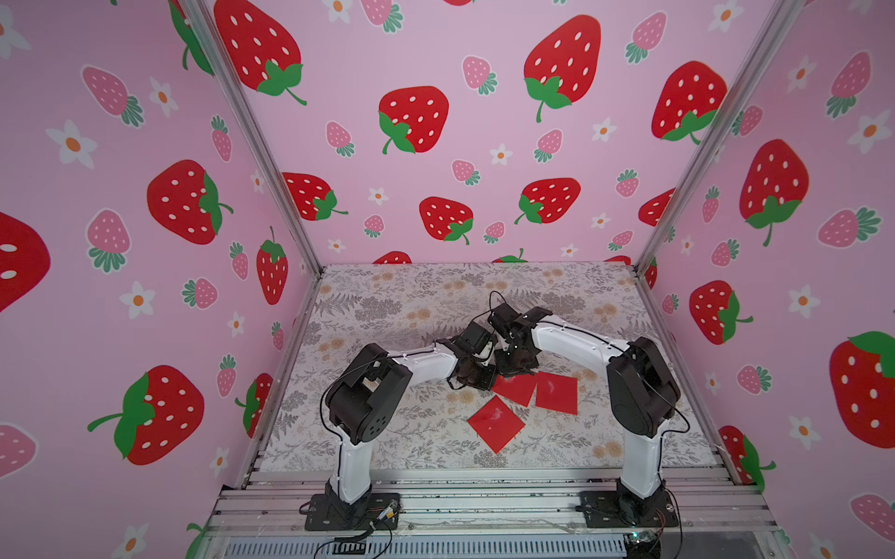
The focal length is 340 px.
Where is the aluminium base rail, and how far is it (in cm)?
(445, 513), 76.3 cm
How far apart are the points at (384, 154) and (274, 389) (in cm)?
74.8
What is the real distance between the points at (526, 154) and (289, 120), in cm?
63.8
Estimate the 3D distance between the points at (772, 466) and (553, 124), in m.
0.95
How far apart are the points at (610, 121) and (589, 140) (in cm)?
6.5
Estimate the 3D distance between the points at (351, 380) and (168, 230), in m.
0.47
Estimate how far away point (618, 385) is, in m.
0.51
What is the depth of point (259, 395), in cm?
93.0
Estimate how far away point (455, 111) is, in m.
0.87
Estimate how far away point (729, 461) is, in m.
0.87
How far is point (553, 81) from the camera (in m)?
0.82
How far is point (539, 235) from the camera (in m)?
1.16
